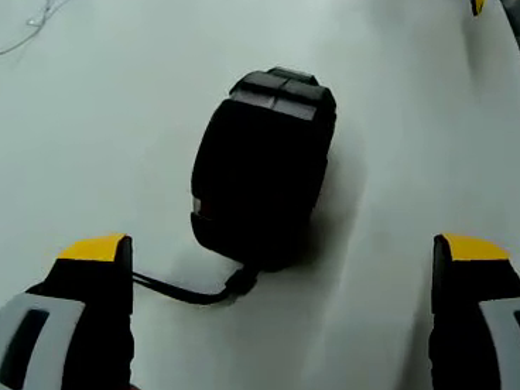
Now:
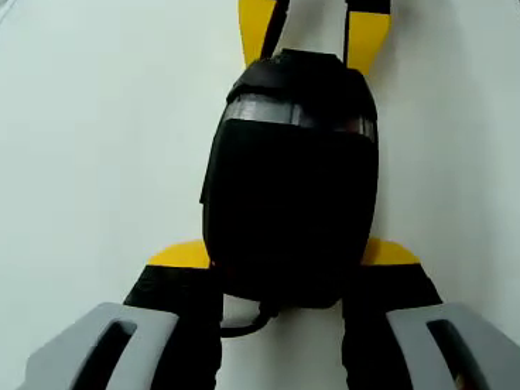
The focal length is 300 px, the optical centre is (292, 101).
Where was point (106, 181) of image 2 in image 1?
[132, 151]
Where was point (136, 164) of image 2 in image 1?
[161, 143]
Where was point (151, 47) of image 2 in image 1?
[195, 56]
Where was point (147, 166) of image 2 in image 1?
[170, 146]
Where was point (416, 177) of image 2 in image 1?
[393, 199]
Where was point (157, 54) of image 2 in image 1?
[199, 63]
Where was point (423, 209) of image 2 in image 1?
[394, 228]
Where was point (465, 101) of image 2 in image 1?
[453, 144]
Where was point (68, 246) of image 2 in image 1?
[82, 196]
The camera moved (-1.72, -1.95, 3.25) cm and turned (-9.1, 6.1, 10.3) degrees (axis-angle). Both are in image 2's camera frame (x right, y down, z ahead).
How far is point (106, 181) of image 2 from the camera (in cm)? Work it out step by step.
Same point in image 1: (132, 151)
Lens distortion: too large to triangulate
Estimated depth: about 14.8 cm
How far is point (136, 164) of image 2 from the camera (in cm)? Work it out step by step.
Same point in image 1: (161, 143)
Lens distortion: too large to triangulate
Estimated depth: about 15.4 cm
